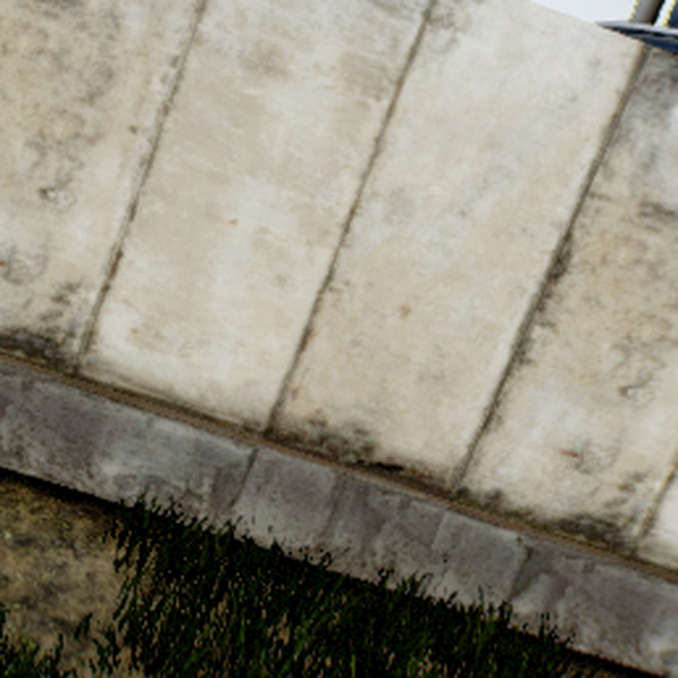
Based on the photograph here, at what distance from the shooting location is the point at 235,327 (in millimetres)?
5059

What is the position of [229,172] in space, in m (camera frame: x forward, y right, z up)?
(4.72, -0.64, 0.97)

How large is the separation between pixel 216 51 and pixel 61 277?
5.26ft

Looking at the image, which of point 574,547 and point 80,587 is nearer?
point 80,587

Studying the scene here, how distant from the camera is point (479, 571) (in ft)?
19.1

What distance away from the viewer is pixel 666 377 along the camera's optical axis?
5579mm

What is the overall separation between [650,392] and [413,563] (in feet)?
5.89

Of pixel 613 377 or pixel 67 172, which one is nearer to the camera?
pixel 67 172

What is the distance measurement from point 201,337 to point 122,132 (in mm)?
1314

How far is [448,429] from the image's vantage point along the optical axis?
18.0ft

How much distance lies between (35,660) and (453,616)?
2.57m

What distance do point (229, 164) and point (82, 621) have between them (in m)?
2.55

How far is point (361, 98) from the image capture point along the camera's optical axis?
4692 mm

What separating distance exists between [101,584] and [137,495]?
2.02 feet

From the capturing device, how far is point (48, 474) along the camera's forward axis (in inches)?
204

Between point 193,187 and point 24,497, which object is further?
point 24,497

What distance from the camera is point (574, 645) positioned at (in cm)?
611

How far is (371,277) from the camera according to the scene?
200 inches

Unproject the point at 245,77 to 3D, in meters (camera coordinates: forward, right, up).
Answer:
(4.54, -0.53, 1.48)

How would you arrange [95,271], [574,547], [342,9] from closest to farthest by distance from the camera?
[342,9] → [95,271] → [574,547]

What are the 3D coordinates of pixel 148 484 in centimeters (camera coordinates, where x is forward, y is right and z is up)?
(529, -120, -87)

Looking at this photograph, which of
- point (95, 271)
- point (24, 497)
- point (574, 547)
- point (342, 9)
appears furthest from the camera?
point (574, 547)

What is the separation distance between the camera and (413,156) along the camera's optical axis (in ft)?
15.9
